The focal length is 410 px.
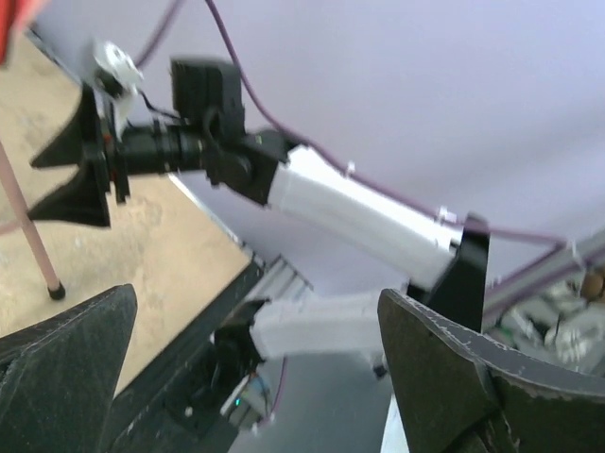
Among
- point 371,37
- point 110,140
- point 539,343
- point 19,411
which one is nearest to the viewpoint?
point 19,411

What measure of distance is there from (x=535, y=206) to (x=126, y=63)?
22.56 inches

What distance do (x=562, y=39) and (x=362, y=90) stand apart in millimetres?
259

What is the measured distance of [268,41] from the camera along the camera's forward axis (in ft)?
2.192

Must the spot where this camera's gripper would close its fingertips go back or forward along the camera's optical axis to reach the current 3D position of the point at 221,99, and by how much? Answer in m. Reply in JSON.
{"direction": "forward", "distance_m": 0.247}

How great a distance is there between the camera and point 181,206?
77.5 cm

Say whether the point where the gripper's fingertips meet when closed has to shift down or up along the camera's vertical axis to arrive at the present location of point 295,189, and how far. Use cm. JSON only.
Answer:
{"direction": "up", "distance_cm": 6.1}

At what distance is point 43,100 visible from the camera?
2.350 feet

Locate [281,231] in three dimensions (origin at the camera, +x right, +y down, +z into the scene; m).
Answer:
(-0.044, 0.011, 0.825)

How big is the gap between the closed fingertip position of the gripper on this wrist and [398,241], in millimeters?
253

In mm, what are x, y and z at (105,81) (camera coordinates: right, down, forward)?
(-168, -124, 336)

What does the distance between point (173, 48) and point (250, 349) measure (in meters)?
0.566

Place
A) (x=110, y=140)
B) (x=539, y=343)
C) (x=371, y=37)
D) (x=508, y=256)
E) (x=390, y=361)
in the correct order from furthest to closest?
(x=539, y=343) > (x=508, y=256) > (x=371, y=37) > (x=110, y=140) > (x=390, y=361)

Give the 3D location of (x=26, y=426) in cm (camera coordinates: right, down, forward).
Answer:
(-5.7, 4.1, 7.9)

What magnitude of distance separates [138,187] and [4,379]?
2.353ft

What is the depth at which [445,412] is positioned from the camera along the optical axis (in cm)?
9.3

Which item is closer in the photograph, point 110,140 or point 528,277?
point 110,140

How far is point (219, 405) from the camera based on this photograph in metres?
0.576

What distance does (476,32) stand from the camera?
550mm

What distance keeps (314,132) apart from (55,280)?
0.456 m

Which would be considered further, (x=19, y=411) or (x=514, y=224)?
(x=514, y=224)

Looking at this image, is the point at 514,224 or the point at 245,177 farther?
the point at 514,224

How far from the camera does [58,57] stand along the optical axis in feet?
2.794

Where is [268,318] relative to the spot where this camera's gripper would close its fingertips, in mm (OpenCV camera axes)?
(-25, 88, 354)

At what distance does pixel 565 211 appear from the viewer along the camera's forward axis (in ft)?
1.975

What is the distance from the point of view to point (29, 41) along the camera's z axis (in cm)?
78.2

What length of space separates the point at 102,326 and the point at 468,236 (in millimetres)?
331
